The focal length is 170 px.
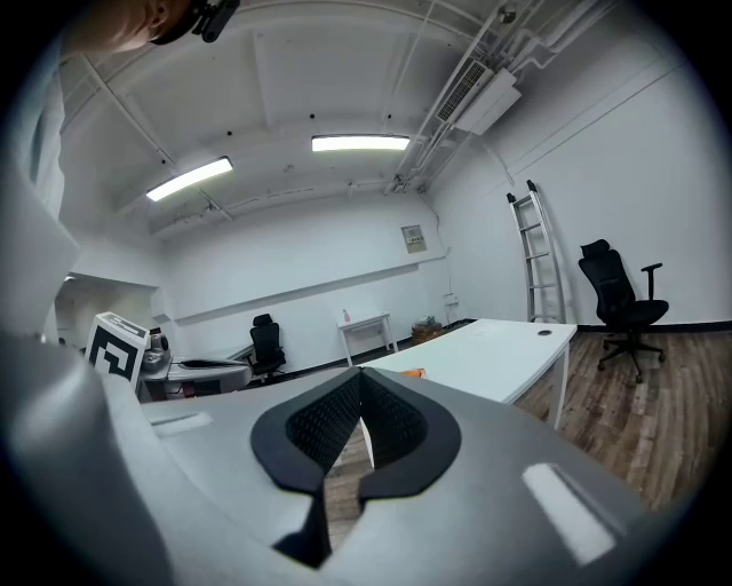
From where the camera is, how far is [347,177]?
7.727 ft

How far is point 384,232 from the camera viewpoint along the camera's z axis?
277.7 centimetres

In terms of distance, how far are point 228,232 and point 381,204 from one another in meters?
2.606

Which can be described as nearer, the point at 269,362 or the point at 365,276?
the point at 269,362

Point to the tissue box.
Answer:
(413, 373)

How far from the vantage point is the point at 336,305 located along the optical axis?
2.583 metres

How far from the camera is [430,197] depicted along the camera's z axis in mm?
2952

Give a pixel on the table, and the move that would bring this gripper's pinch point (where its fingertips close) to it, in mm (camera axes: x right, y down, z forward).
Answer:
[492, 350], offset (467, 193, 427)

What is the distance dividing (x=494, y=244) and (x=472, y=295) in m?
0.920

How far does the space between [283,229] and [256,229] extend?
1.434ft

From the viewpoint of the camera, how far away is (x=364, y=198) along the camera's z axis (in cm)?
275.9

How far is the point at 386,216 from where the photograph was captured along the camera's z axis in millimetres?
2808

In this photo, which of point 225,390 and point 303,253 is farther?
point 303,253

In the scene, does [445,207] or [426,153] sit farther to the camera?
[445,207]

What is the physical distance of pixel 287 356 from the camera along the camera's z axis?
2.363 meters

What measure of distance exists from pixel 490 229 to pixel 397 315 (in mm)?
1884

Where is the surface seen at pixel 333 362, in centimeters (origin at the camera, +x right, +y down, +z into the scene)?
(-54.4, 120.0, 249.3)

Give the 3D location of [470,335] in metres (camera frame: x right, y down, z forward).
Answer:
(0.497, 0.249, 0.744)

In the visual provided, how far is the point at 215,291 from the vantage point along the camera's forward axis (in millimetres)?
2134
